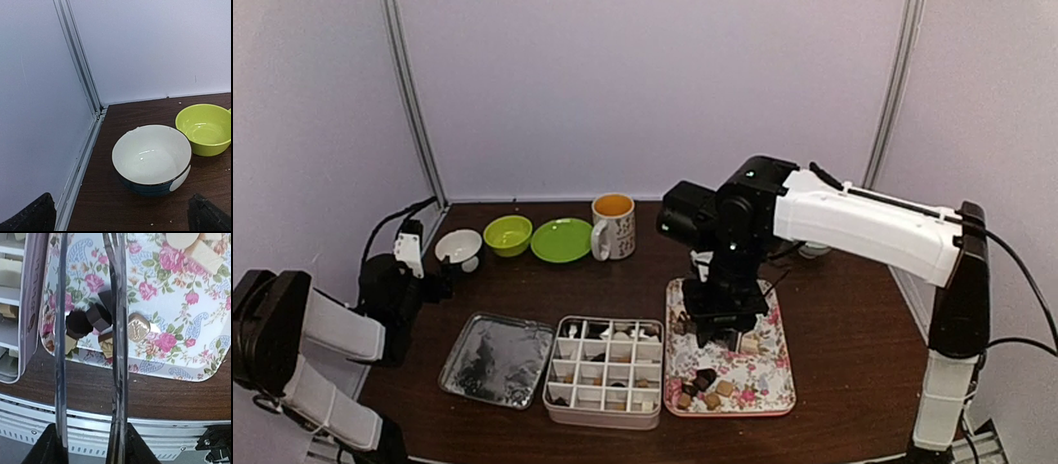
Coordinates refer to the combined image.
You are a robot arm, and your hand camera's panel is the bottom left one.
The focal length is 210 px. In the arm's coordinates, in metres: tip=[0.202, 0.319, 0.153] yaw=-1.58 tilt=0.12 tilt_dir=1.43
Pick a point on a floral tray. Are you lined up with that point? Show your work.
Floral tray: at (228, 270)
Going straight down, the gripper lands at: (103, 332)
Offset right in the picture ≈ 0.133 m
Offset up in the picture ≈ 0.065 m
Picture right, in the arm's axes = (cos(yaw), sin(yaw)) = (cos(-1.58), sin(-1.58)) = (-0.009, -1.000)
Picture up, in the arm's axes = (-sin(yaw), cos(yaw)) = (1.000, -0.009)
Move = offset right × picture right + offset up × picture up = 0.133 × (-0.009, -1.000) + 0.065 × (1.000, -0.009) = (0.064, -0.134) m
Goal = tip + move = (0.202, 0.319) + (0.064, -0.134) = (0.266, 0.185) m
Distance to move = √(0.064² + (-0.134)²) = 0.148 m
Lined up (within 0.02 m)? 0.148 ≥ 0.02, so no
